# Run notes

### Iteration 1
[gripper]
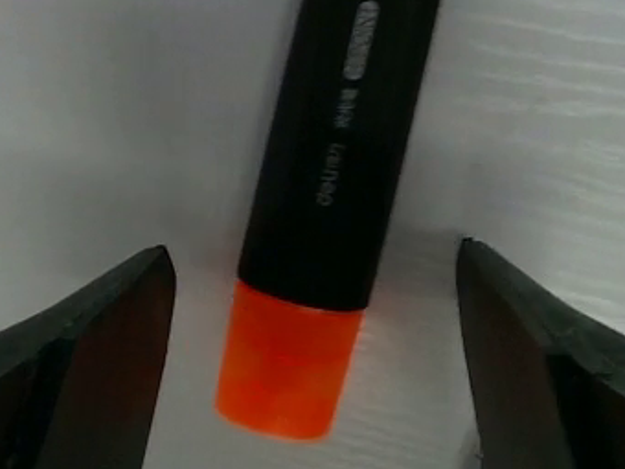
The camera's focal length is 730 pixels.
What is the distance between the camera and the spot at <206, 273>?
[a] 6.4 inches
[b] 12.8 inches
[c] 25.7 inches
a
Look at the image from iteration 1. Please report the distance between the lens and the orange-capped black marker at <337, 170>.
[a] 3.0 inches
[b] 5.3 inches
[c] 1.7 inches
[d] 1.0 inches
b
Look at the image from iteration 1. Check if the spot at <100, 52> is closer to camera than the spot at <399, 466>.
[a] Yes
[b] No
a

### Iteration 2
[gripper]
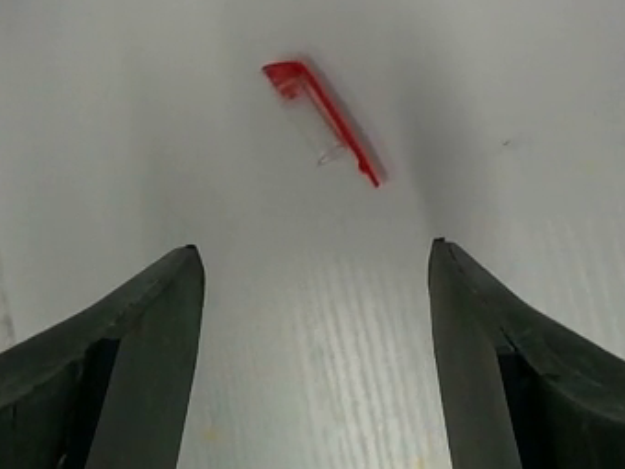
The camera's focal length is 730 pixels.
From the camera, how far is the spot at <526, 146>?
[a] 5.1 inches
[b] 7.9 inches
b
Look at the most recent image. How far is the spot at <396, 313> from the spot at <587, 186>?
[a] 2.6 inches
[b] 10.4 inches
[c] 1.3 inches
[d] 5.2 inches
a
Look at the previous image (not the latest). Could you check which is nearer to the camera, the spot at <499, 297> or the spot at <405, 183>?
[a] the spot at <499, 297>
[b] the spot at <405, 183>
a
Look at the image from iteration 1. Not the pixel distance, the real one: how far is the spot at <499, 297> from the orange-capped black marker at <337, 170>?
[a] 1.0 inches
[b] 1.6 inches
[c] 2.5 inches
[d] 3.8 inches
b
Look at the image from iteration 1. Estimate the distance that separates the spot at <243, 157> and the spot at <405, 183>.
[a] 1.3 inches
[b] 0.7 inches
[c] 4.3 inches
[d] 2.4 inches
a
